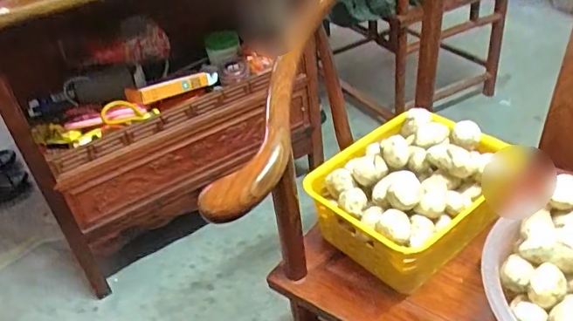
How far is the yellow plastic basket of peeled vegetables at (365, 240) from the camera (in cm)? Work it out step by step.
Endpoints: (349, 257), (490, 135)
Actual span ≈ 25.9 cm
Span in the image = sqrt((490 - 349)^2 + (257 - 135)^2) = 186 px
Focal length ≈ 500 px
Depth = focal length * actual span / span in the image = 500 * 25.9 / 186 = 69.6 cm
